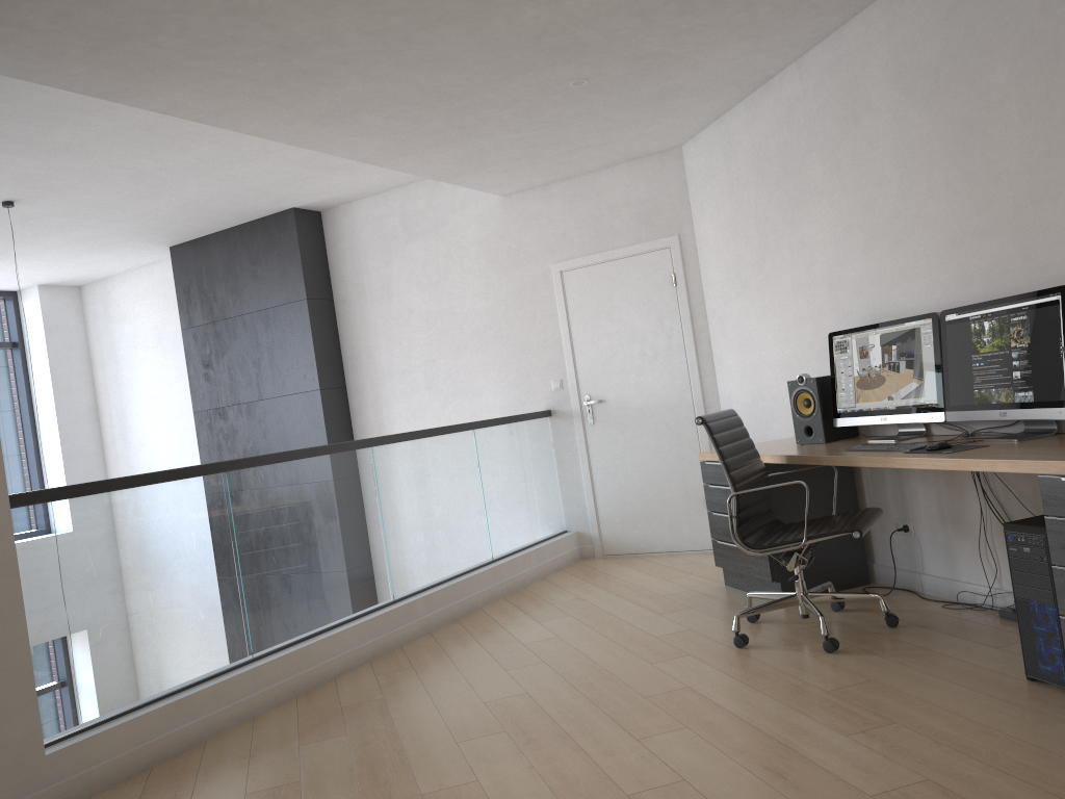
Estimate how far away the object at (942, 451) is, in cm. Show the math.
Opposite edges: (905, 452), (988, 446)
Real span: about 31.7 cm
Span in pixels = sqrt((988 - 905)^2 + (452 - 446)^2) = 83 px
Focal length: about 920 px
Distance = focal length * real span / span in pixels = 920 * 31.7 / 83 = 351.4 cm
